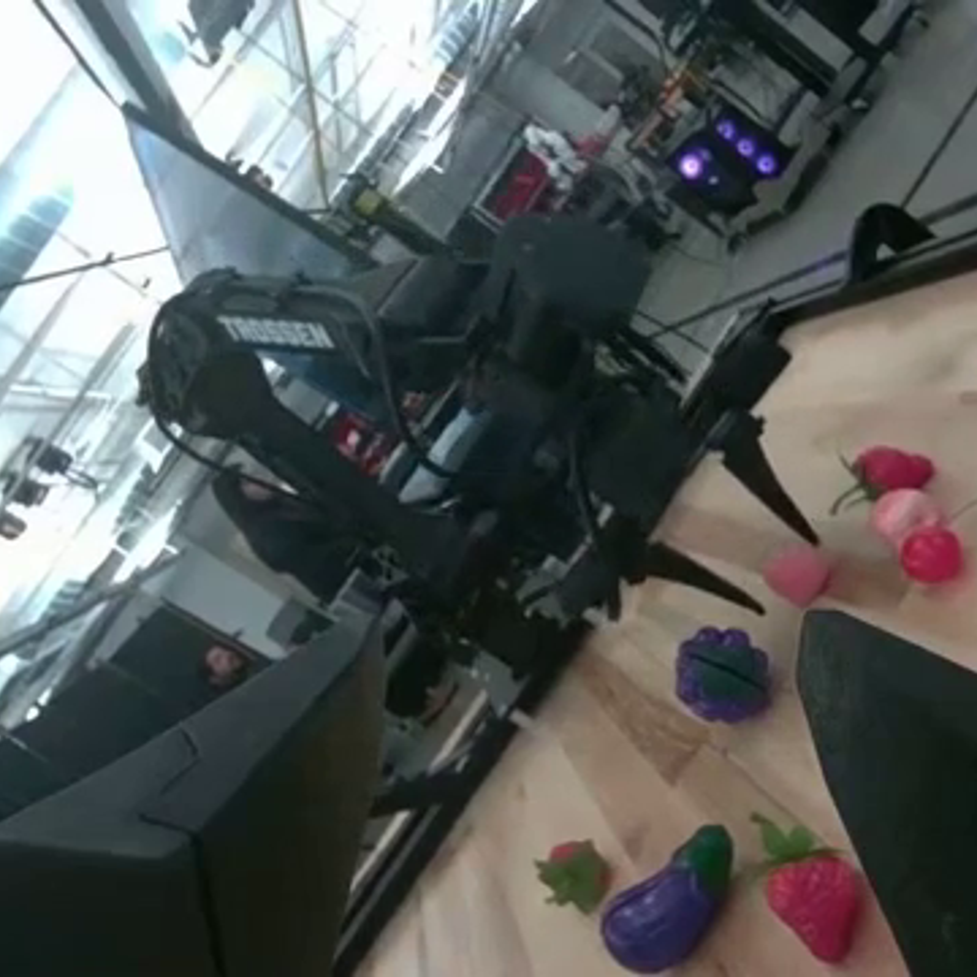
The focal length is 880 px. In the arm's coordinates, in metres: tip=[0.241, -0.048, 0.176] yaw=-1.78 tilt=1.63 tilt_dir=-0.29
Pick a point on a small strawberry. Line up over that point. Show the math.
Small strawberry: at (812, 886)
Where the gripper would land: right of the image
Error right in the image ≈ -0.073 m
Error up in the image ≈ 0.165 m
Image right, in the arm's axes = (cos(yaw), sin(yaw)) = (cos(-1.78), sin(-1.78)) = (-0.208, -0.978)
Image up, in the arm's axes = (-sin(yaw), cos(yaw)) = (0.978, -0.208)
Move = error right · image right + error up · image up = -0.073 · (-0.208, -0.978) + 0.165 · (0.978, -0.208) = (0.177, 0.037) m
Target = tip + move = (0.241, -0.048) + (0.177, 0.037) = (0.418, -0.011) m
Length of the move = √(0.177² + 0.037²) = 0.181 m
Lined up before the move (within 0.02 m)? 0.181 ≥ 0.02, so no
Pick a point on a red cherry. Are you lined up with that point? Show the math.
Red cherry: at (932, 554)
Where the gripper would land: right of the image
Error right in the image ≈ 0.046 m (measured parallel to the ground, though from here the point appears left of the landing spot)
Error up in the image ≈ 0.257 m
Image right, in the arm's axes = (cos(yaw), sin(yaw)) = (cos(-1.78), sin(-1.78)) = (-0.208, -0.978)
Image up, in the arm's axes = (-sin(yaw), cos(yaw)) = (0.978, -0.208)
Move = error right · image right + error up · image up = 0.046 · (-0.208, -0.978) + 0.257 · (0.978, -0.208) = (0.242, -0.098) m
Target = tip + move = (0.241, -0.048) + (0.242, -0.098) = (0.483, -0.146) m
Length of the move = √(0.242² + (-0.098)²) = 0.261 m
Lined up (within 0.02 m)? 0.261 ≥ 0.02, so no
